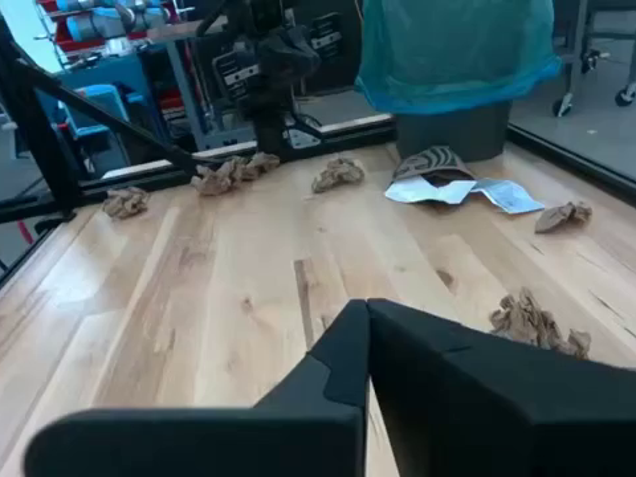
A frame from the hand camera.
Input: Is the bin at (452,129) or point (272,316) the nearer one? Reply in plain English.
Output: Looking at the bin at (452,129) and point (272,316), the camera sits closer to point (272,316).
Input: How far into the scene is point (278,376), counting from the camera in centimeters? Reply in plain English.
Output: Point (278,376) appears at a camera distance of 32.7 centimetres.
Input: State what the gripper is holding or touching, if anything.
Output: The gripper does not appear to be holding anything.
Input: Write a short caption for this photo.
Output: Crumpled brown paper scattered on a wooden tabletop
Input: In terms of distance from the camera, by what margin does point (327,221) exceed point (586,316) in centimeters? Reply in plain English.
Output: The distance from the camera to point (327,221) minus the distance to point (586,316) comes out to 21.1 centimetres.
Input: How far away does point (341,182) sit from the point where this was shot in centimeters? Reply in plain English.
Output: Point (341,182) has a depth from the camera of 63.5 centimetres.
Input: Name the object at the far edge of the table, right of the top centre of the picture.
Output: A dark bin with a teal liner
